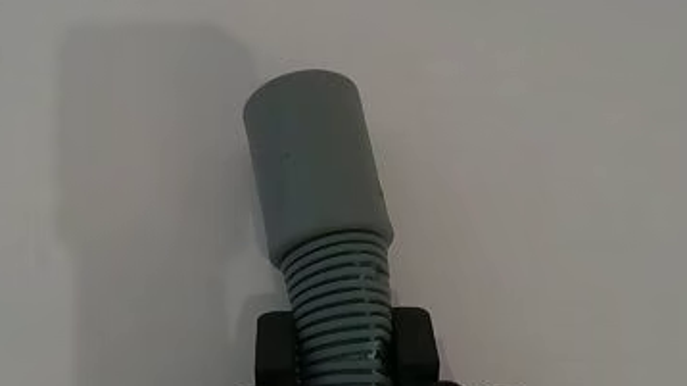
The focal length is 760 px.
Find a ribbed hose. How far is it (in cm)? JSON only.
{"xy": [334, 271], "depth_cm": 16.7}
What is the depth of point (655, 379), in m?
0.188
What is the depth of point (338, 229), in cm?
16.9
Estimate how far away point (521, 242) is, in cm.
20.2
